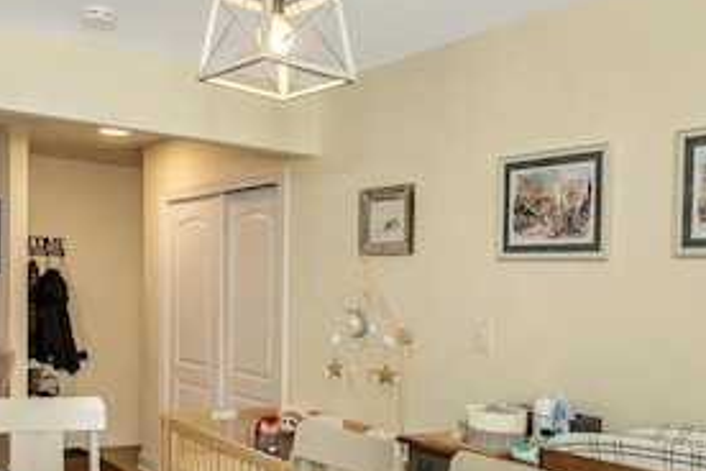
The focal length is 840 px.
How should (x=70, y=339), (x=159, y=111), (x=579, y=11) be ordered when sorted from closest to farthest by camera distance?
(x=579, y=11) < (x=159, y=111) < (x=70, y=339)

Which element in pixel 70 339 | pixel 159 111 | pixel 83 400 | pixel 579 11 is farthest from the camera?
pixel 70 339

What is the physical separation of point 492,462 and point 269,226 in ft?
9.12

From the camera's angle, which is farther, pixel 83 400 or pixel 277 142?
pixel 277 142

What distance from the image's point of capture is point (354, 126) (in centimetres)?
404

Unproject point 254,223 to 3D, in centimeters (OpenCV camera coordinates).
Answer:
(-56, -6, 467)

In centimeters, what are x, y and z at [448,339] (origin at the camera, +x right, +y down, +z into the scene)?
(38, 43, 348)

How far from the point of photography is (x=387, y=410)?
3.73 meters

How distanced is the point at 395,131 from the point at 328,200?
0.55m

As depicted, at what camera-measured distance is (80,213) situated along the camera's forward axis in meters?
6.25

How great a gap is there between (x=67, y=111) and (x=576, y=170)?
200 centimetres

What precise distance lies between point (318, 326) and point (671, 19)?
6.82ft

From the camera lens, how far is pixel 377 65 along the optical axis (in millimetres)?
3917

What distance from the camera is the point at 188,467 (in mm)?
3672

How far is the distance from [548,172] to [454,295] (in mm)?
638

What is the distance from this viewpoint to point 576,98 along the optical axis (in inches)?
122

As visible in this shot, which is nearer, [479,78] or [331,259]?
[479,78]

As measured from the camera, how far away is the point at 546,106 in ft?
10.5

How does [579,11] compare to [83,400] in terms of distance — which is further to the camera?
[579,11]

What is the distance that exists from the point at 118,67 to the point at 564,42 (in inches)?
70.4

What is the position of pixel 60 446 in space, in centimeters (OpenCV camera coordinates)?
(-95, 69, 258)

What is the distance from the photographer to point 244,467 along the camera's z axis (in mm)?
3171

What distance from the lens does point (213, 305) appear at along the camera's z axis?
16.3ft
